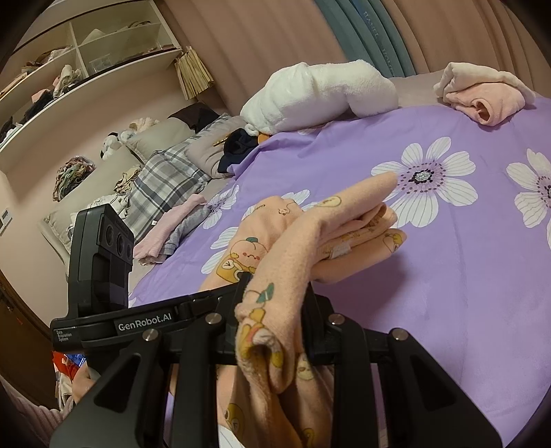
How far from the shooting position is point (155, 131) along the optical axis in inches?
45.11

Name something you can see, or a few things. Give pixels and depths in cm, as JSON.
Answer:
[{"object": "garment", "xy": [310, 234], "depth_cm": 8.9}, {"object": "bedsheet", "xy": [447, 293], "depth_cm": 15.9}]

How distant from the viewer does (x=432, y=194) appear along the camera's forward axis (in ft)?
0.89

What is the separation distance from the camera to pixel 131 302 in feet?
1.46

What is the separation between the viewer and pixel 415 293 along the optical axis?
18.4cm

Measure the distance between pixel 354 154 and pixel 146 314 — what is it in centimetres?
51.9

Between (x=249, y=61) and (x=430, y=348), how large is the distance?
1687mm

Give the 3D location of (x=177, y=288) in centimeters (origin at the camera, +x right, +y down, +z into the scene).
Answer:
(-21.3, 13.5, 40.9)

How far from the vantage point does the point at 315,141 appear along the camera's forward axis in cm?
56.3

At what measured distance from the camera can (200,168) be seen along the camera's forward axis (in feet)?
3.24

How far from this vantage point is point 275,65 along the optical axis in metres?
1.14

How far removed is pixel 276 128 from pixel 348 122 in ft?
0.74

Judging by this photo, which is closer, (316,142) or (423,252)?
(423,252)

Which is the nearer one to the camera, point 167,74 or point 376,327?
point 376,327

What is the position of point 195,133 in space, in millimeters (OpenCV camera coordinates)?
(-532, -609, 1235)

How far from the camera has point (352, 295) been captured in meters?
0.23

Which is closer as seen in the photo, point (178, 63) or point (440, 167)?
point (440, 167)

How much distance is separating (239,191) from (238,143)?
0.27m
